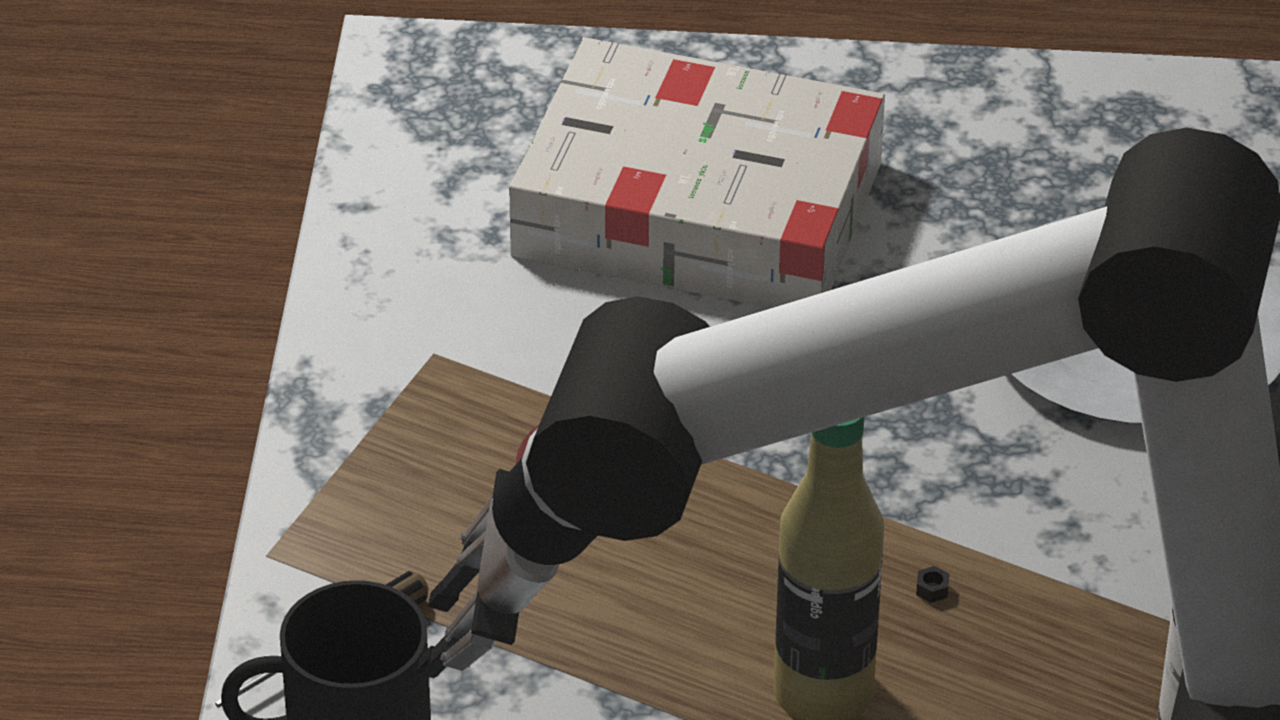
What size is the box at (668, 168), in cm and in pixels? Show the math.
True size ≈ 22.4 cm
Opposite edges: (532, 141), (862, 207)
Size in the image = sqrt((862 - 532)^2 + (207 - 141)^2) = 337 px
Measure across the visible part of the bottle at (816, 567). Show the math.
True size ≈ 5.9 cm
Opposite edges: (778, 565), (881, 571)
Size in the image = sqrt((881 - 778)^2 + (571 - 565)^2) = 103 px
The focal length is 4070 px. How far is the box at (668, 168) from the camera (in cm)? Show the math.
Depth = focal length * true size / size in the image = 4070 * 22.4 / 337 = 270.5 cm
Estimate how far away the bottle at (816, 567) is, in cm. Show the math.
Depth = focal length * true size / size in the image = 4070 * 5.9 / 103 = 233.1 cm
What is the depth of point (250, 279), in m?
3.942
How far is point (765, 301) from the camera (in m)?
2.677
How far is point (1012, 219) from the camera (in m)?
2.748
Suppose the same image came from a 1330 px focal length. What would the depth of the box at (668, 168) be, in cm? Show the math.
Depth = focal length * true size / size in the image = 1330 * 22.4 / 337 = 88.4 cm
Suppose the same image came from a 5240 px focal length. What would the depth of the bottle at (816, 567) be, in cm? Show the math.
Depth = focal length * true size / size in the image = 5240 * 5.9 / 103 = 300.2 cm
